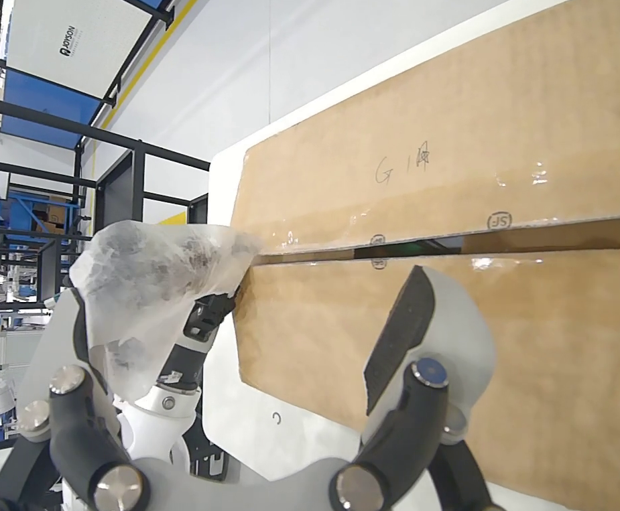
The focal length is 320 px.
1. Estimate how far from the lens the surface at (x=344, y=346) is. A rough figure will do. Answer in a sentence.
The range from the camera to the surface at (x=344, y=346) is 0.23 m.
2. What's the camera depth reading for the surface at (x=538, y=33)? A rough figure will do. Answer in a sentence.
Seen from the camera, the surface at (x=538, y=33) lies at a depth of 0.17 m.
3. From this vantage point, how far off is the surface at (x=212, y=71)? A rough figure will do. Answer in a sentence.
The camera is separated from the surface at (x=212, y=71) by 1.90 m.
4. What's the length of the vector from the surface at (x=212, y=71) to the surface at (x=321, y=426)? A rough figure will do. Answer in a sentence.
From the surface at (x=212, y=71) to the surface at (x=321, y=426) it is 2.07 m.
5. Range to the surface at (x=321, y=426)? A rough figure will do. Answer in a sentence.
Relative to the camera, the surface at (x=321, y=426) sits at a depth of 0.45 m.
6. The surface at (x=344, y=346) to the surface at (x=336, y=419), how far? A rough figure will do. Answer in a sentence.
Measured in 3D, the distance from the surface at (x=344, y=346) to the surface at (x=336, y=419) is 0.05 m.
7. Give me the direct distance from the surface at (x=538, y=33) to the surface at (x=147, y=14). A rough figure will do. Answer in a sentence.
The vector from the surface at (x=538, y=33) to the surface at (x=147, y=14) has a length of 3.07 m.
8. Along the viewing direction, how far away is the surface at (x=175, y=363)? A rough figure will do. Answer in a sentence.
The surface at (x=175, y=363) has a depth from the camera of 0.28 m.
